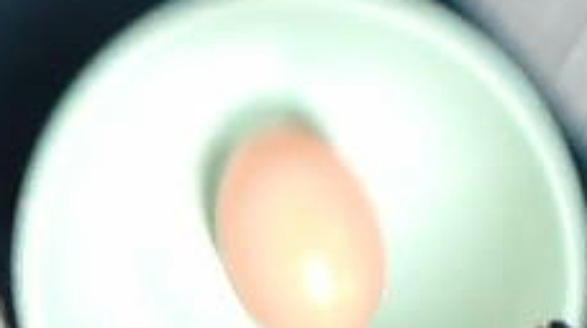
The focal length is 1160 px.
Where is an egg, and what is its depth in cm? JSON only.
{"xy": [298, 237], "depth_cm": 30.4}
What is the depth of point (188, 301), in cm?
32.7
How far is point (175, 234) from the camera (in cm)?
32.8
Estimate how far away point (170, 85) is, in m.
0.301
